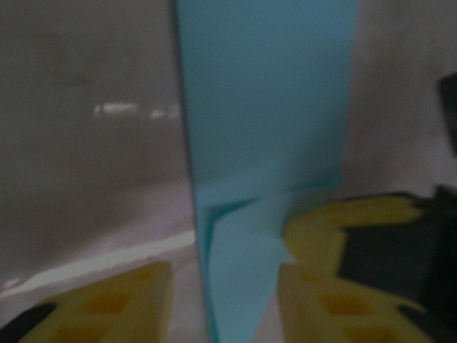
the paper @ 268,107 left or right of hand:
Right.
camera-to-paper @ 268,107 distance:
13 centimeters.
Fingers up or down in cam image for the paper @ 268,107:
Up.
